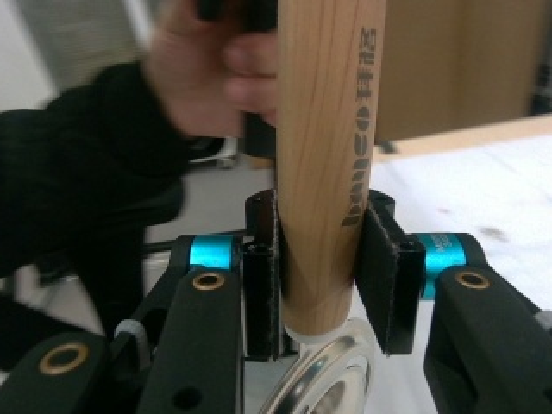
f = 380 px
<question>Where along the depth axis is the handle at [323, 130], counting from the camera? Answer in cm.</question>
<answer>I'd say 8.3cm.</answer>
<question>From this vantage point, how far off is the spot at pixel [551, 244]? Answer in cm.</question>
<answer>Looks like 31.4cm.</answer>
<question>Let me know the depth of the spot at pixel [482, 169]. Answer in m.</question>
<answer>The camera is 0.436m from the spot at pixel [482, 169].</answer>
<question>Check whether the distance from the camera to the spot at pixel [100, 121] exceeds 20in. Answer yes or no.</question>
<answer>no</answer>
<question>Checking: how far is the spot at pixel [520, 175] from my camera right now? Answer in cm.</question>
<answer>Depth: 41.5cm.</answer>
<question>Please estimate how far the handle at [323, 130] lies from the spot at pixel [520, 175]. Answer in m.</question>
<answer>I get 0.423m.</answer>
